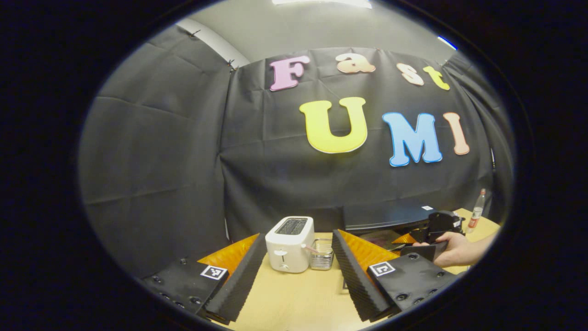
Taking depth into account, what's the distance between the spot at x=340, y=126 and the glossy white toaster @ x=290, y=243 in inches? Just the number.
24.6
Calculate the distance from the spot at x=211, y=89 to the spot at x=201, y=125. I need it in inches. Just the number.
13.1
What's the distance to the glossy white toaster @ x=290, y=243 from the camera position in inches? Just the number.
14.3
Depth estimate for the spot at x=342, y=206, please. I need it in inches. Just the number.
26.2
